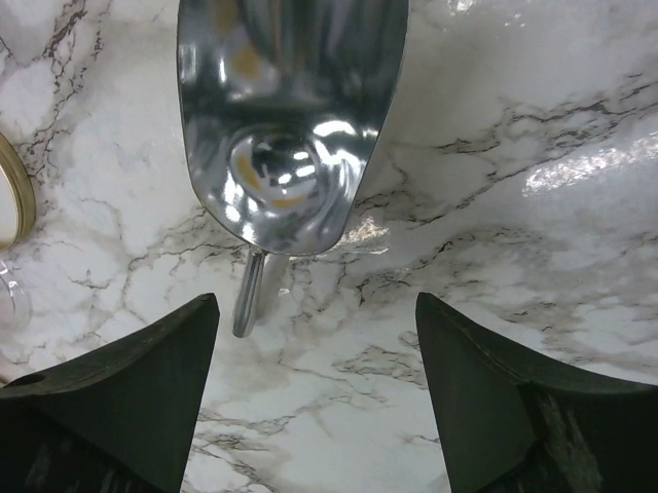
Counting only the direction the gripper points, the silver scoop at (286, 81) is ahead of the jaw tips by two centimetres.
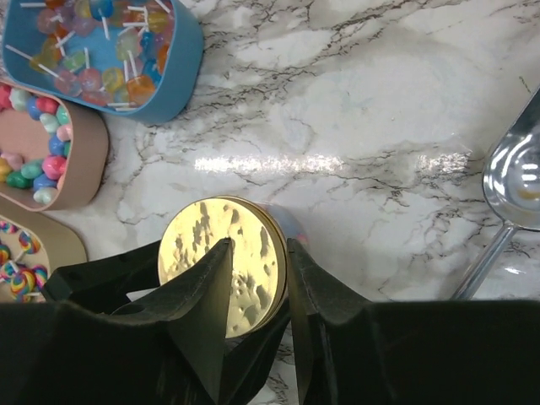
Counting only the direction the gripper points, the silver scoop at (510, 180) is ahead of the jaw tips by four centimetres.
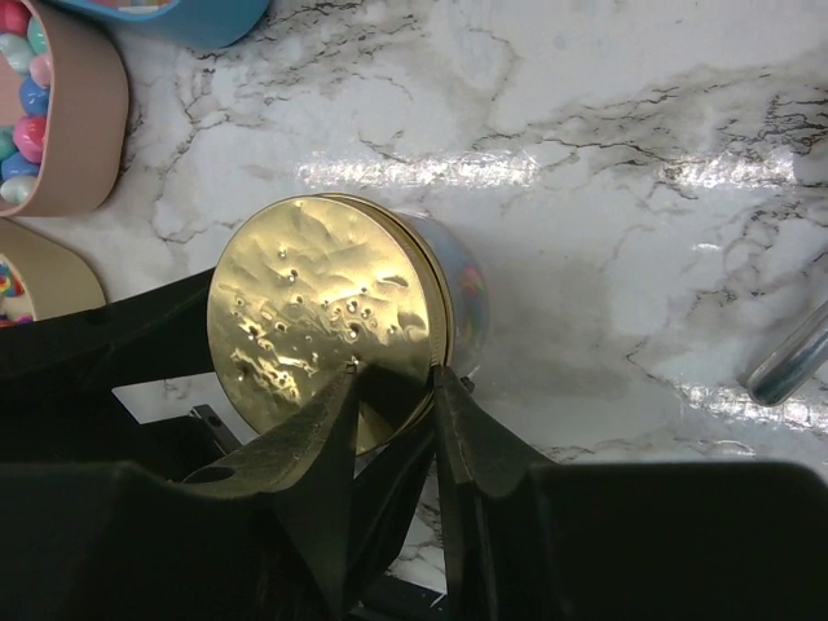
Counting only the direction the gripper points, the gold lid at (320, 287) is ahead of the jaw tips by two centimetres.
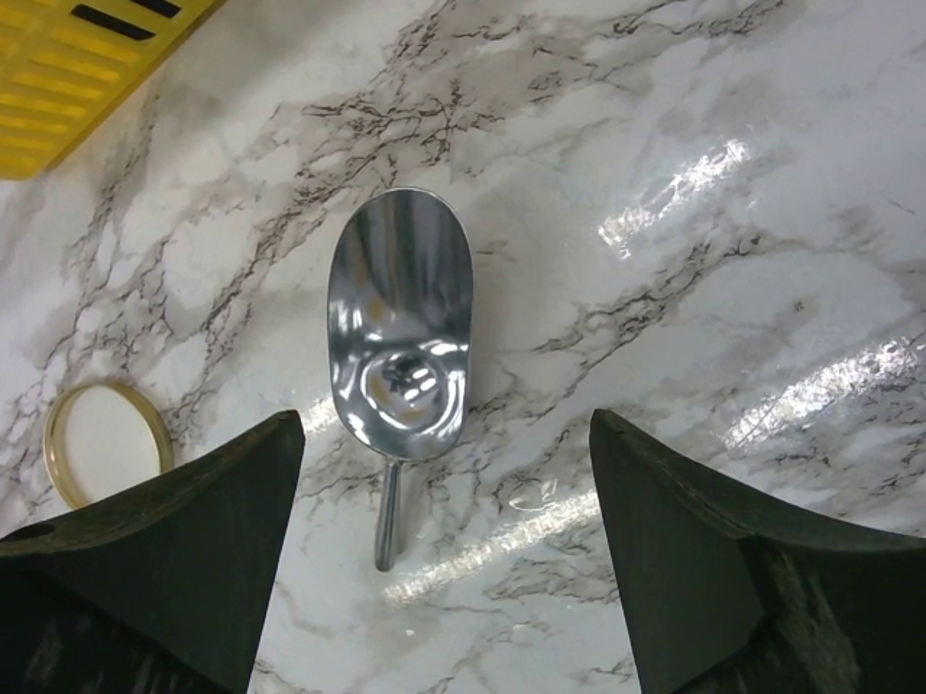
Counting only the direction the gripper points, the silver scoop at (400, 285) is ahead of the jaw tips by seven centimetres.
